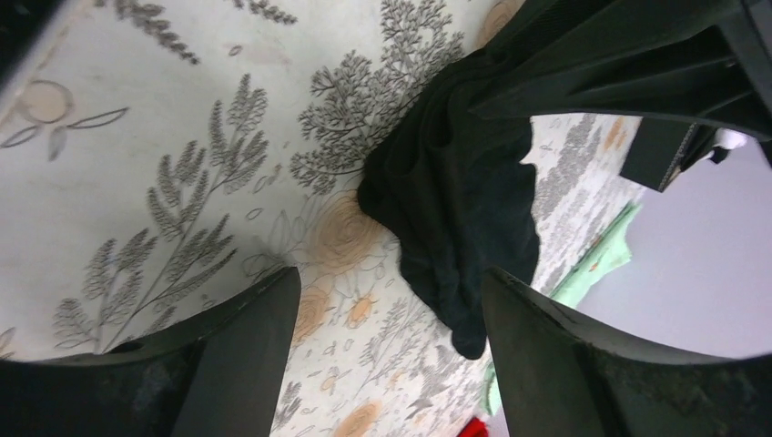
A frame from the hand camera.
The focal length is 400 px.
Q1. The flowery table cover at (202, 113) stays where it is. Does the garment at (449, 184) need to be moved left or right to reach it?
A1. Left.

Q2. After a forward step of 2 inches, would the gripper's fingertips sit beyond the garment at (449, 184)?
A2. Yep.

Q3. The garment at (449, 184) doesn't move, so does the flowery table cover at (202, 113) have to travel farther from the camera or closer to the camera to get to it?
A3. Farther.

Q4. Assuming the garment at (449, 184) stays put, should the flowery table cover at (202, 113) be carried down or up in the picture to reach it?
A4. Down.

